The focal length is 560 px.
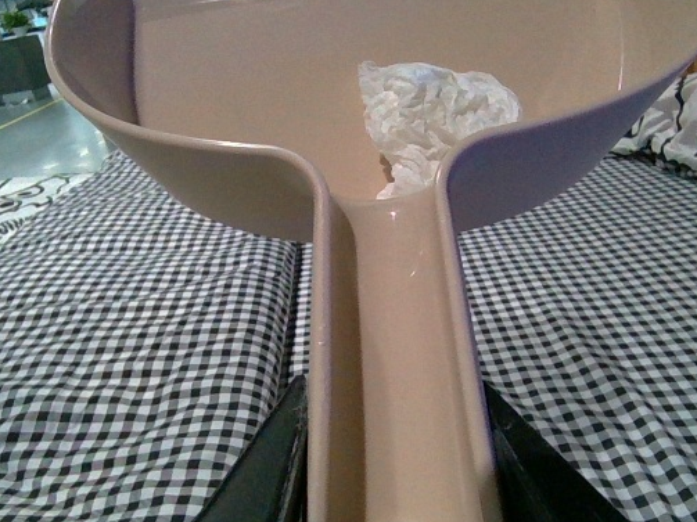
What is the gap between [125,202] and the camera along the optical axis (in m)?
1.05

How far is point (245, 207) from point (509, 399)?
514 mm

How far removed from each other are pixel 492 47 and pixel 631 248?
707mm

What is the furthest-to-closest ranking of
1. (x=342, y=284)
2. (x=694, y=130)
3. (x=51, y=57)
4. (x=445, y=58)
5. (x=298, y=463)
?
(x=694, y=130) > (x=445, y=58) > (x=51, y=57) > (x=342, y=284) > (x=298, y=463)

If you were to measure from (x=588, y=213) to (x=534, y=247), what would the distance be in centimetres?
15.1

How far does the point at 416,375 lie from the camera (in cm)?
9.9

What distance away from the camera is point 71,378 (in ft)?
1.90

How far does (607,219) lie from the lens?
91.2 centimetres

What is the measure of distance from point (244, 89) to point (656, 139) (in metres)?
1.07

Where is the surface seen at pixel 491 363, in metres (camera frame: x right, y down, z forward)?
(0.164, 0.118, 0.635)

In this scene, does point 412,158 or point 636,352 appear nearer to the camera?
point 412,158

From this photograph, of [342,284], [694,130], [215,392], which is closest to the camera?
[342,284]

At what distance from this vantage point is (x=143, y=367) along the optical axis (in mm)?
595

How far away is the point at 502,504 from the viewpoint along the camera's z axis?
0.08 m

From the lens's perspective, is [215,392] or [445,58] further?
[215,392]

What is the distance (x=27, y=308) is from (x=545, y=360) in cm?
65.7

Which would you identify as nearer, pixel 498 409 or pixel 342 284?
pixel 498 409

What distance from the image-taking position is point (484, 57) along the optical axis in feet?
0.69

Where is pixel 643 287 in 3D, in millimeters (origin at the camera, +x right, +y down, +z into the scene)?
(387, 35, 727)

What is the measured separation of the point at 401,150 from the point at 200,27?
0.351ft

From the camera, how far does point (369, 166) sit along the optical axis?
0.628ft

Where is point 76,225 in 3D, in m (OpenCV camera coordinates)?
(-0.469, -0.062, 0.945)

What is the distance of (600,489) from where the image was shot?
469mm
